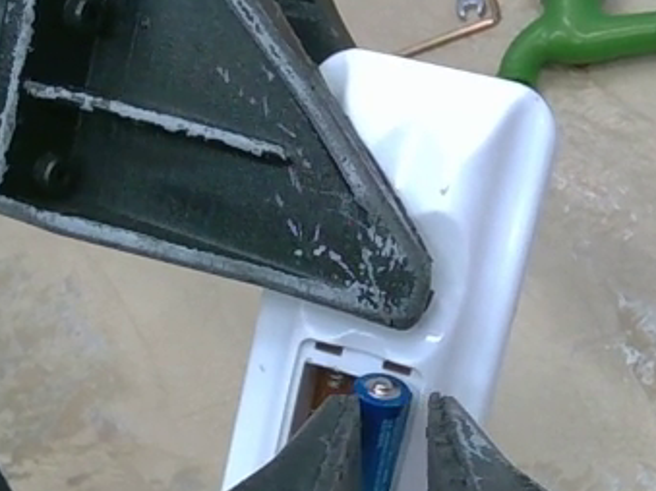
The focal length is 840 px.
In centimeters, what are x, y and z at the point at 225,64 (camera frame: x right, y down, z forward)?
(-1.8, -3.2, 15.2)

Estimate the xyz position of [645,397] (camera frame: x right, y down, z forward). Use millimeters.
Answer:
(131, 62, 334)

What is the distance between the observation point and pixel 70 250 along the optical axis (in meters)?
0.475

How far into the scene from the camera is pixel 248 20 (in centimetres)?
14.4

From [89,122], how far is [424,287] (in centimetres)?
7.0

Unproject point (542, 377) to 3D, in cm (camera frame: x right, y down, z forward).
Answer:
(9.2, 5.7, 35.2)

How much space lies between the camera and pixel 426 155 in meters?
0.149

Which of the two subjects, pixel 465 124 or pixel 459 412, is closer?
pixel 459 412

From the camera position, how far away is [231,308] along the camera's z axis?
422mm

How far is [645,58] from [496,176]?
11.48 inches

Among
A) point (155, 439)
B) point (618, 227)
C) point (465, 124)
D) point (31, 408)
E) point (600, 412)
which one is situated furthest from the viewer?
point (31, 408)

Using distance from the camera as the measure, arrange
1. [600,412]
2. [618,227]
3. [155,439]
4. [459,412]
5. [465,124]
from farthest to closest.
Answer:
[155,439], [618,227], [600,412], [465,124], [459,412]

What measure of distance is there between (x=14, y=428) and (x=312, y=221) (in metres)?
0.342

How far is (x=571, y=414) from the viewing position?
34.1 cm

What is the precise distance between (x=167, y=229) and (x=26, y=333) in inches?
13.13

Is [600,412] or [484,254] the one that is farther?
[600,412]

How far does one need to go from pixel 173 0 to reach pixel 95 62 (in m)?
0.019

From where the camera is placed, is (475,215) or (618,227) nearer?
(475,215)

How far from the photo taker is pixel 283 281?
0.491ft

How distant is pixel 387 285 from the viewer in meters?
0.144

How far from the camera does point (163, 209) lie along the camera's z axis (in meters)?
0.158

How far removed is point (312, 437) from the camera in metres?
0.115

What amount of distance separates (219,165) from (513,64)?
28.4 cm
